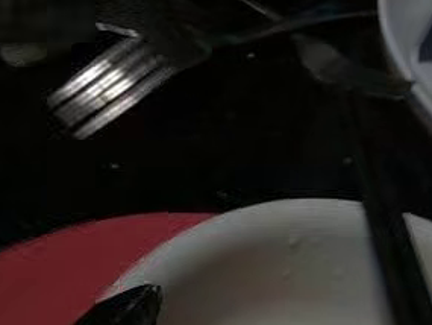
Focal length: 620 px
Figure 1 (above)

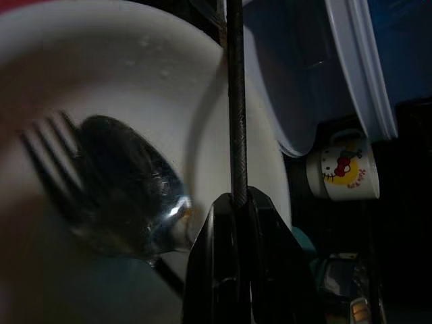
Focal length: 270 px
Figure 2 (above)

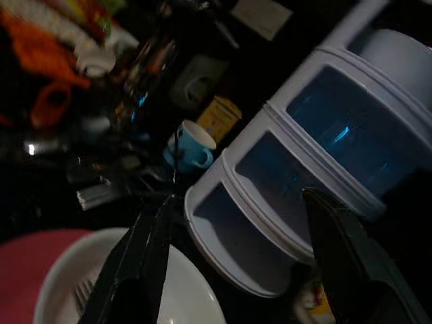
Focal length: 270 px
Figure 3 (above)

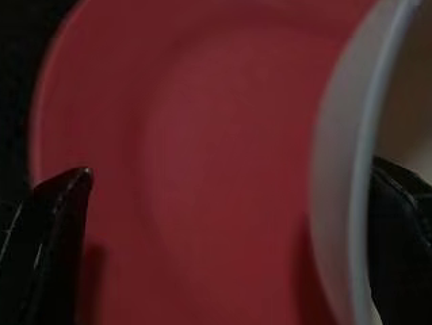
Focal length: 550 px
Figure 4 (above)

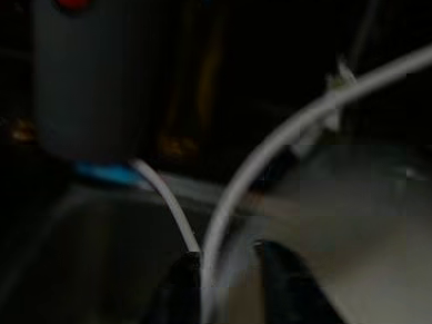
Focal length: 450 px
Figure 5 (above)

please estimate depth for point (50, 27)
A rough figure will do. I'd say 0.35 m.
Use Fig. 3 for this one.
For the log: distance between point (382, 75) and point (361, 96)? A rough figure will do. Approximately 0.03 m.
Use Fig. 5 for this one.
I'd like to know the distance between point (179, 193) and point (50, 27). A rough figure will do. Around 0.17 m.
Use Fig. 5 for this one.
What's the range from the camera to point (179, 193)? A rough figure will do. That's 0.41 m.
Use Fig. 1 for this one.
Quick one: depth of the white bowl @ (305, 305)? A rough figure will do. It's about 0.17 m away.
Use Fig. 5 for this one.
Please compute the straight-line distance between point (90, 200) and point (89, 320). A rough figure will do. Around 0.13 m.
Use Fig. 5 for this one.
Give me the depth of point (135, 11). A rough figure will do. Roughly 0.36 m from the viewpoint.
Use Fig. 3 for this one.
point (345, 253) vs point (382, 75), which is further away Point (382, 75) is deeper.
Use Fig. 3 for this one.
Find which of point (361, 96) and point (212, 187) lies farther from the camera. I'd go with point (212, 187).
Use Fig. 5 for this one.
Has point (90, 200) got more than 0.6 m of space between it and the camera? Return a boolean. false
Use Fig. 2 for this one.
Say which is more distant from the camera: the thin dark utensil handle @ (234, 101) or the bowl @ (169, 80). The bowl sits farther back.
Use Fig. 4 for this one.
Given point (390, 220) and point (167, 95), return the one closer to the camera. Point (390, 220) sits closer.
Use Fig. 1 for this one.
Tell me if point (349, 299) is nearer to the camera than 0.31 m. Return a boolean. true
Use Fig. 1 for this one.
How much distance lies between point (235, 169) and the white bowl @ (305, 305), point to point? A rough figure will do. It's about 0.08 m.
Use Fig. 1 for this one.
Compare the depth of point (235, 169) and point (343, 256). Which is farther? Point (235, 169) lies farther out.
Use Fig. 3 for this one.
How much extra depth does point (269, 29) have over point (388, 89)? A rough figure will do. That's about 0.21 m.
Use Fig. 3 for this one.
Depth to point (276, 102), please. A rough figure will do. Somewhere near 0.36 m.
